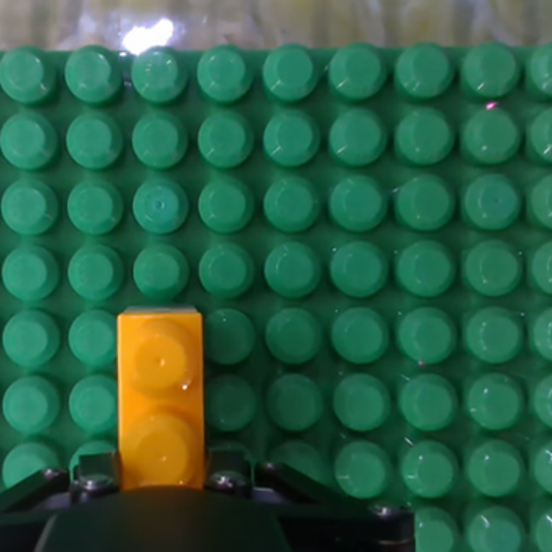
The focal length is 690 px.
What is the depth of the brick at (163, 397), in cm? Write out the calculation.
True size ≈ 3.1 cm
Edge pixels: (119, 399), (205, 397)
Size in pixels = √((205 − 119)² + (399 − 397)²) = 86 px
Depth = focal length × true size ÷ size in pixels = 690 × 3.1 ÷ 86 = 24.9 cm
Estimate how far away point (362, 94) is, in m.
0.328
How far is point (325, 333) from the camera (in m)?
0.335
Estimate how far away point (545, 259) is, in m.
0.330
